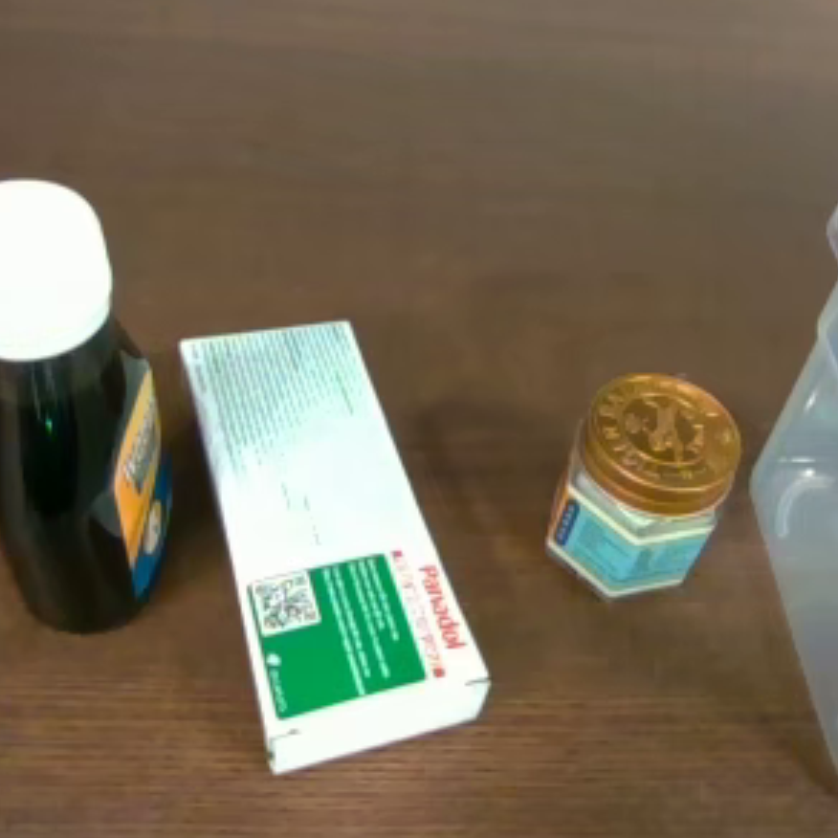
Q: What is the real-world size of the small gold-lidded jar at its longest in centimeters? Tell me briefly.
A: Roughly 6.1 cm.
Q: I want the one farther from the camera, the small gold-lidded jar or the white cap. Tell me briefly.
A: It's the small gold-lidded jar.
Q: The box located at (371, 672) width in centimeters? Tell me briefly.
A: Approximately 4.7 cm.
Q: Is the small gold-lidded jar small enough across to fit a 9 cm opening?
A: yes
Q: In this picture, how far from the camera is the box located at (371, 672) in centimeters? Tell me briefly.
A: The depth is 20.7 cm.
